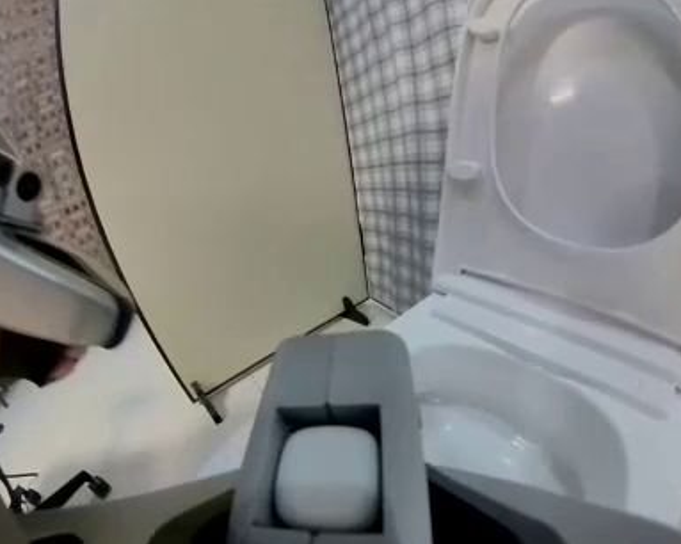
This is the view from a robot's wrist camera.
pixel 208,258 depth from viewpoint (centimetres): 79
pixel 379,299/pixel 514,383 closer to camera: pixel 514,383
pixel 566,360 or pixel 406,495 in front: pixel 406,495
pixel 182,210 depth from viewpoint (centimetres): 73
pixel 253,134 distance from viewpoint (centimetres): 82
